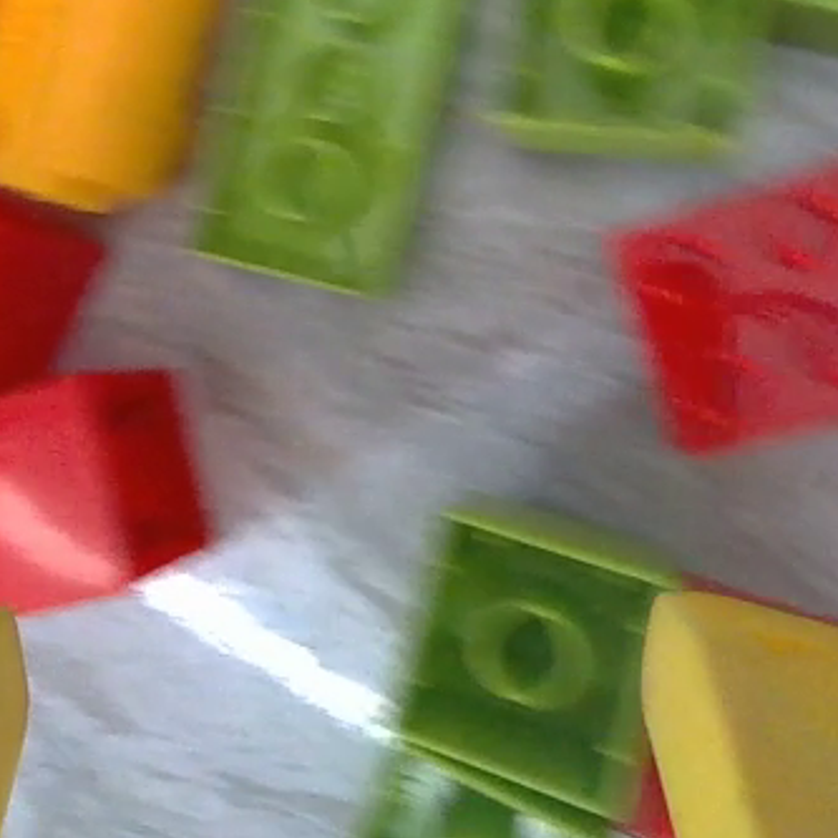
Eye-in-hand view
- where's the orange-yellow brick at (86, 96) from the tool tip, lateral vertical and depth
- 0.035 m to the left, 0.034 m up, 0.071 m forward
